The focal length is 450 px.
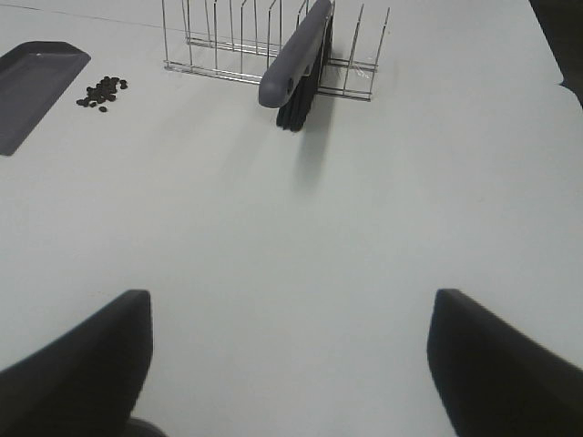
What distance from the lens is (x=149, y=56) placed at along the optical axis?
678mm

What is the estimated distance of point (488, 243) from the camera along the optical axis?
47.7cm

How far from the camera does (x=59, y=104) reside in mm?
587

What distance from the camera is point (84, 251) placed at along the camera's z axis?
1.435 ft

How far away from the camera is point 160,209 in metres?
0.478

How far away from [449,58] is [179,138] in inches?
17.67

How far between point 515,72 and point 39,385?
0.781 meters

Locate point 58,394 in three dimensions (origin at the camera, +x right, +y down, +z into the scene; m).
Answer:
(-0.037, 0.031, 0.074)

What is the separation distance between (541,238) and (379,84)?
0.310 metres

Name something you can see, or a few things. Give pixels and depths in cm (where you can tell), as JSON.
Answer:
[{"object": "brush", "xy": [296, 55], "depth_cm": 45.5}, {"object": "wire rack", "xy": [219, 41]}]

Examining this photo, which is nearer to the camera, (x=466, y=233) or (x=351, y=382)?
(x=351, y=382)

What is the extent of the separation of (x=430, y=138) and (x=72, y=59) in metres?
0.510

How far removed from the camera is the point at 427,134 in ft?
1.954

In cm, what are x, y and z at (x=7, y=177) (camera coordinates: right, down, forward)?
(-30.6, -2.7, 49.6)

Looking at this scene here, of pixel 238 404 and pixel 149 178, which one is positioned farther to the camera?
pixel 149 178

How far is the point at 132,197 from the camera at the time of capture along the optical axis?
48.9 cm

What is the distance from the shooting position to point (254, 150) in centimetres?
55.3

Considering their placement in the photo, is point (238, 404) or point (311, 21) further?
point (311, 21)
